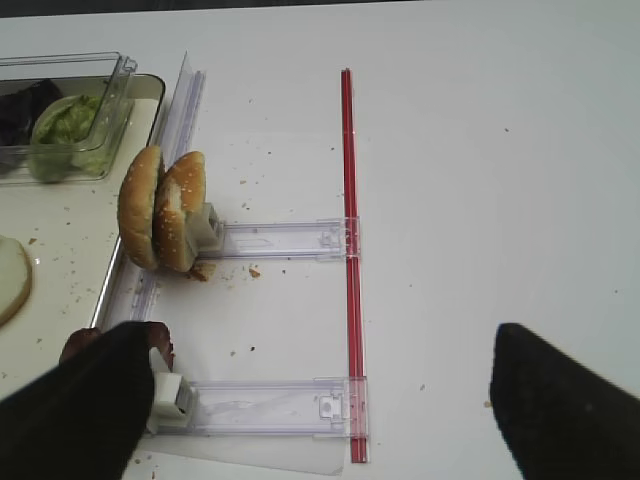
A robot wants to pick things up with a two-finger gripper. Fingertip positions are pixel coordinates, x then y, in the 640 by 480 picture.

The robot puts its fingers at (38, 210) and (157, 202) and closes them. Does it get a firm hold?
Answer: No

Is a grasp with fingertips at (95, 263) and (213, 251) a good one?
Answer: No

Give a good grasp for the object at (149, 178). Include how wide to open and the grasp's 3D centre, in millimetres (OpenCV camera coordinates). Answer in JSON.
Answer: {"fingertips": [[113, 204], [221, 198]], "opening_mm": 78, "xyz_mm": [-112, -17, 353]}

